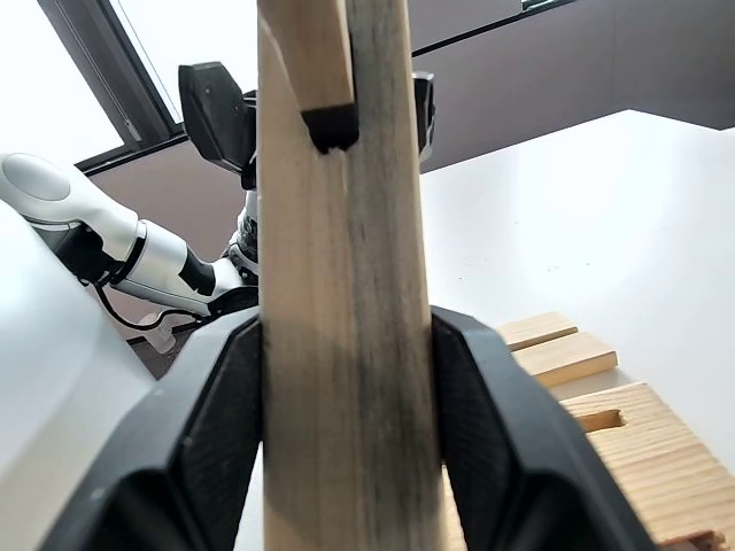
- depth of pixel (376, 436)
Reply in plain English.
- It's about 79 mm away.
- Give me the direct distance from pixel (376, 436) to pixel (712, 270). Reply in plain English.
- Around 457 mm, point to point.
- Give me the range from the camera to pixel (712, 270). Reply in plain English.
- 356 mm or so.
